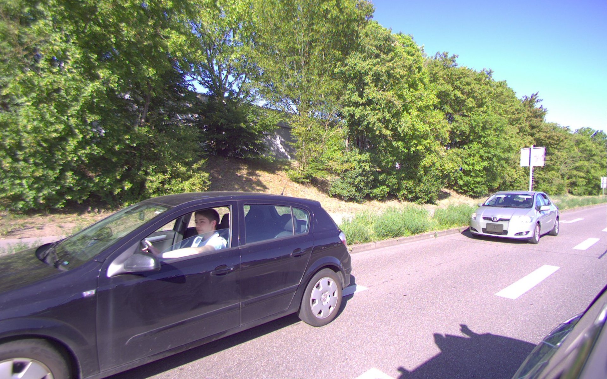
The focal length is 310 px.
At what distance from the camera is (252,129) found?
13.6 meters

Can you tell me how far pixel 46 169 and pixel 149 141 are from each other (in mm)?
4150

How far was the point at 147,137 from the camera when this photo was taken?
10.3 metres

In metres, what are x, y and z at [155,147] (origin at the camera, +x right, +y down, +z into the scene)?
(-4.56, -1.17, 9.96)

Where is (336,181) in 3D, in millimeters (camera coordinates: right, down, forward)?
(1828, -212, 15367)

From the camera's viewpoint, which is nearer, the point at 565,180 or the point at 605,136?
the point at 565,180

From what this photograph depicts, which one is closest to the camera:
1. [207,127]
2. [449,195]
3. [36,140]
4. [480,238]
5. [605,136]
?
[36,140]

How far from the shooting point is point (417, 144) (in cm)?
1528

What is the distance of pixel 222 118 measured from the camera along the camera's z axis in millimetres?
15746

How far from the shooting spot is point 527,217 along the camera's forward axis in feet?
29.1

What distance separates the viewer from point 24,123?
6951 mm

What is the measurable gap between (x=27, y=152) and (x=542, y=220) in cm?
1366

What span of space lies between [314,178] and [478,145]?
1457cm

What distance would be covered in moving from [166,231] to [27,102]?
5.93 meters

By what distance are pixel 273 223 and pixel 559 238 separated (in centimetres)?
1026

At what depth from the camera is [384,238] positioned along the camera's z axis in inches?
332

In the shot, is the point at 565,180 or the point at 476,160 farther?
the point at 565,180

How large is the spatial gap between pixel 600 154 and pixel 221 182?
76054mm

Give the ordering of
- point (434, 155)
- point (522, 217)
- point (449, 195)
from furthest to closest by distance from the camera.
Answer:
point (449, 195) > point (434, 155) > point (522, 217)

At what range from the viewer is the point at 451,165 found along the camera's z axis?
18.8m

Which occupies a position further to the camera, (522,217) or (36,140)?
(522,217)

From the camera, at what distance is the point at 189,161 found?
435 inches

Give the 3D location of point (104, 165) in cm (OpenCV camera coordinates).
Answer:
(-558, -54, 897)
